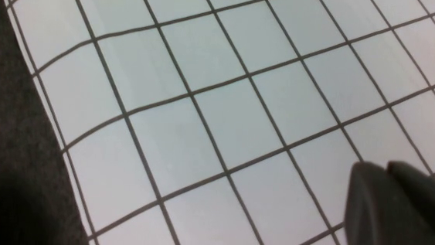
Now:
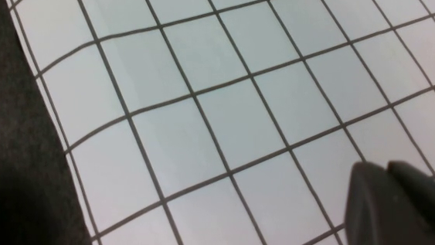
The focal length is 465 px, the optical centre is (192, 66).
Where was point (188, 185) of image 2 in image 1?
[185, 184]
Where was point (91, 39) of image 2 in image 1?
[88, 37]
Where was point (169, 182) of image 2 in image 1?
[166, 181]
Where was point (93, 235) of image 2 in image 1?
[89, 234]
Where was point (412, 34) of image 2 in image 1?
[411, 34]
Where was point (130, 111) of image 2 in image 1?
[128, 110]
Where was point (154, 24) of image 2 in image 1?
[152, 23]
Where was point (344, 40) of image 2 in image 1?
[343, 40]
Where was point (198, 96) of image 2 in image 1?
[195, 96]
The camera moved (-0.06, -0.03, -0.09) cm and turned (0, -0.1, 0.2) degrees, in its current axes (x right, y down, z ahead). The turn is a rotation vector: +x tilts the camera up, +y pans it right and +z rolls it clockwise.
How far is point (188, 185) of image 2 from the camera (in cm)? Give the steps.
Match in image 1: (185, 184)
Lens distortion: small
Without the rotation = (185, 184) rotated by (0, 0.1, -0.2) degrees = (186, 184)
Disparity in x = 186 − 188 = -2 px, too small to triangulate
Estimated depth ≈ 23.3 cm
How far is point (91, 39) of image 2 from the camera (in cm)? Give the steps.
Match in image 1: (88, 37)
Lens distortion: small
Without the rotation = (88, 37) rotated by (0, 0.1, -0.2) degrees = (89, 37)
Disparity in x = 89 − 91 = -2 px, too small to triangulate
Estimated depth ≈ 25.7 cm
